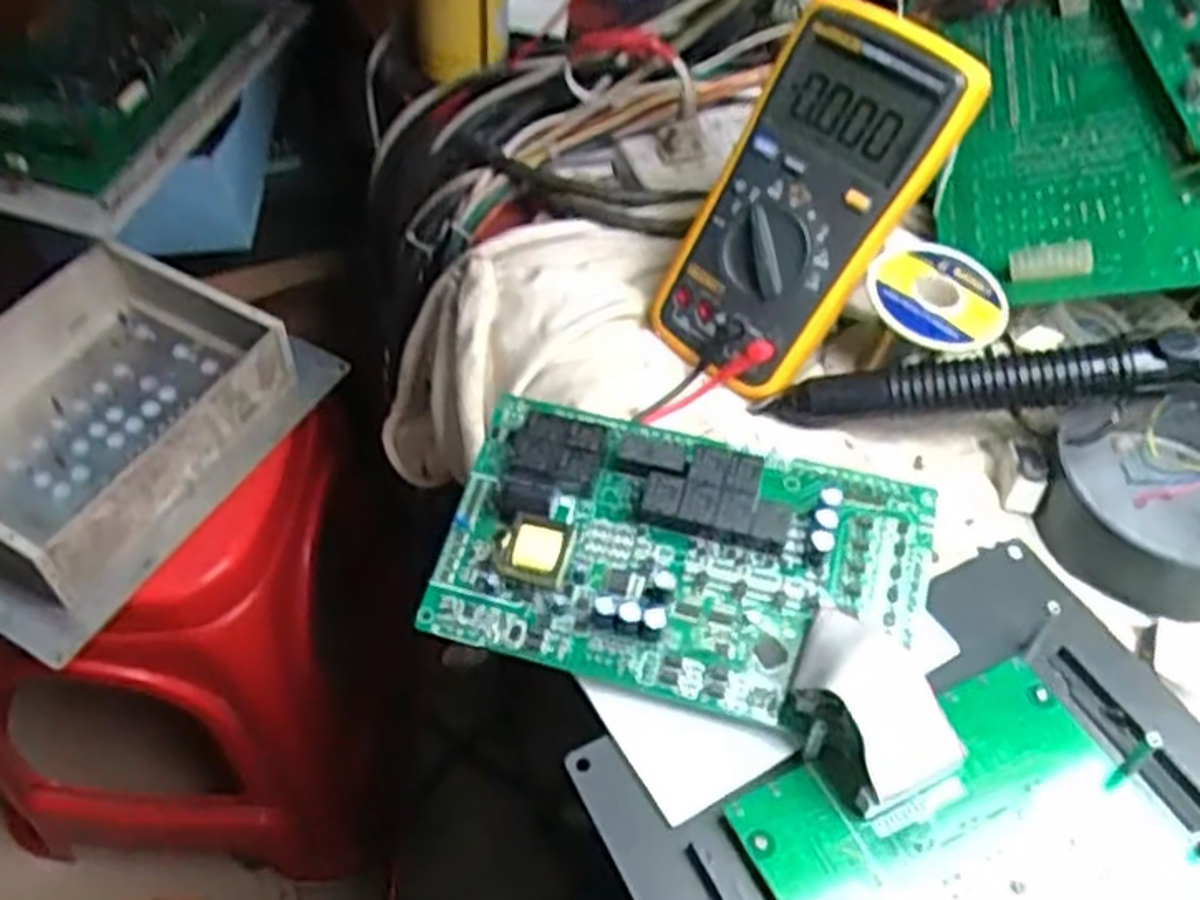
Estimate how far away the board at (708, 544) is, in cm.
42.6
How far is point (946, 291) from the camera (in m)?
0.459
